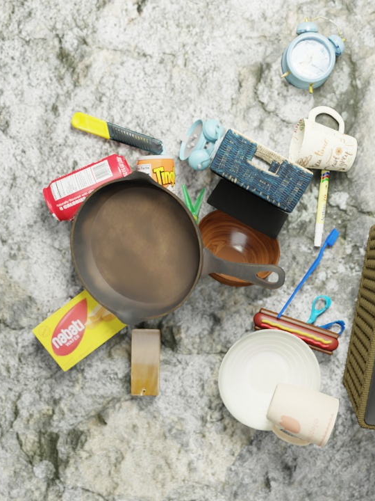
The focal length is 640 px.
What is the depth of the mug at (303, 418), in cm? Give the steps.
Edges: (267, 408), (333, 427)
Physical span parallel to the image plane ≈ 11.4 cm
Apparent span = √((333 - 267)² + (427 - 408)²) = 69 px
Depth = focal length × physical span / apparent span = 640 × 11.4 / 69 = 105.7 cm
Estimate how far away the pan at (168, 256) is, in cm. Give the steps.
Edges: (118, 178), (276, 288)
Physical span parallel to the image plane ≈ 30.3 cm
Apparent span = √((276 - 118)² + (288 - 178)²) = 193 px
Depth = focal length × physical span / apparent span = 640 × 30.3 / 193 = 100.5 cm
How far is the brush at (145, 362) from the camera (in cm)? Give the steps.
Edges: (145, 328), (145, 395)
Physical span parallel to the image plane ≈ 11.7 cm
Apparent span = 395 - 328 = 67 px
Depth = focal length × physical span / apparent span = 640 × 11.7 / 67 = 111.8 cm
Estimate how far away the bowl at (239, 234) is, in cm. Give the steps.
Edges: (198, 224), (277, 264)
Physical span parallel to the image plane ≈ 14.9 cm
Apparent span = √((277 - 198)² + (264 - 224)²) = 89 px
Depth = focal length × physical span / apparent span = 640 × 14.9 / 89 = 107.1 cm
